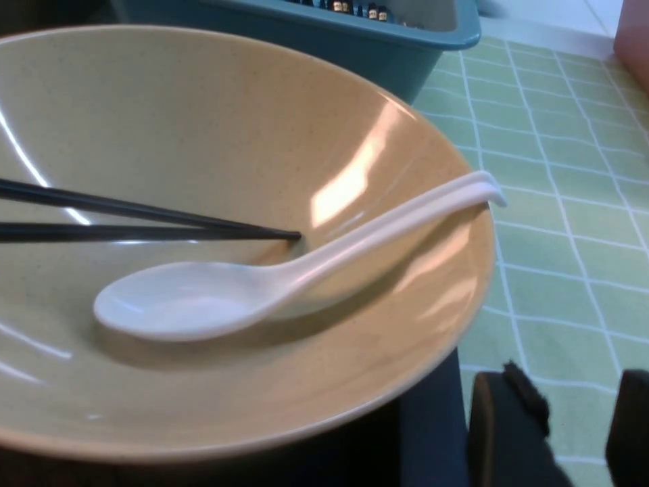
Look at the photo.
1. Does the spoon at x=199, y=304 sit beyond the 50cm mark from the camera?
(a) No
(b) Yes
(a) No
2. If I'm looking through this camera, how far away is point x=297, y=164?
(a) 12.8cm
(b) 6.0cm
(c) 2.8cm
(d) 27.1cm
(d) 27.1cm
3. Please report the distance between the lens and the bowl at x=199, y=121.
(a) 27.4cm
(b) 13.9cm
(a) 27.4cm
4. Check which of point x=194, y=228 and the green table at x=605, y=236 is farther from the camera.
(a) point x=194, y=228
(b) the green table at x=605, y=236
(b) the green table at x=605, y=236
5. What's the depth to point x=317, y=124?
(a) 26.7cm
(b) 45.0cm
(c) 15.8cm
(a) 26.7cm
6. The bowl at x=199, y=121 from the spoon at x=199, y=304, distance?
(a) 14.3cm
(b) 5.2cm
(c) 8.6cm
(c) 8.6cm
